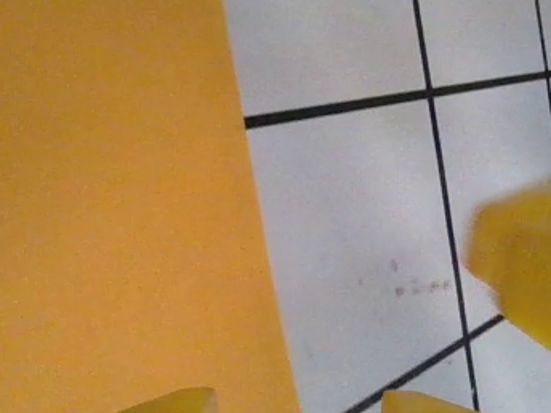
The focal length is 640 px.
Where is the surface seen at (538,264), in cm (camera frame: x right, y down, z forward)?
(4.2, 0.9, 10.0)

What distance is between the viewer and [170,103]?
169 mm

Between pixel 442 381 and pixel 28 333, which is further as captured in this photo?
pixel 442 381

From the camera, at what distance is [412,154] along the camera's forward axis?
23.6 centimetres

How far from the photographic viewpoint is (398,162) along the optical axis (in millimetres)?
231

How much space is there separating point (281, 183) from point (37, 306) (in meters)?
0.080

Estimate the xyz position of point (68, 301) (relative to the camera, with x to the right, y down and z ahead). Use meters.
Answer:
(-0.049, 0.022, 0.150)

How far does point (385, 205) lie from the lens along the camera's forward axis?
22.5 centimetres

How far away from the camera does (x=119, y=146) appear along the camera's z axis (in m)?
0.159

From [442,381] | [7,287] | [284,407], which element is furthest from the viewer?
[442,381]

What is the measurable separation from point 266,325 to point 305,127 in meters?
0.063

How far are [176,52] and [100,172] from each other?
40 millimetres

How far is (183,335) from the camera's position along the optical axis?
17.1 centimetres

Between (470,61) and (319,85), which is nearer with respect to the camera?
(319,85)

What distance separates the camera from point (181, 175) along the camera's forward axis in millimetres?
171

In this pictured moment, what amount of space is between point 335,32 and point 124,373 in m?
0.127

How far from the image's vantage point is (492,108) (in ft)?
0.897

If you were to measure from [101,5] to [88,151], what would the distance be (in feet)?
0.121

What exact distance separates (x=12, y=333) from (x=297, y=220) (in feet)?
0.293

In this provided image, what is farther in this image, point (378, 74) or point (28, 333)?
point (378, 74)

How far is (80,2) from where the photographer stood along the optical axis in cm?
15.3

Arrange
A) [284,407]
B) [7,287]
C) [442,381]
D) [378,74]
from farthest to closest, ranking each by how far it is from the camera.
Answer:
[442,381] → [378,74] → [284,407] → [7,287]

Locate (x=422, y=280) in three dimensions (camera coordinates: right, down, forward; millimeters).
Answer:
(55, 28, 238)
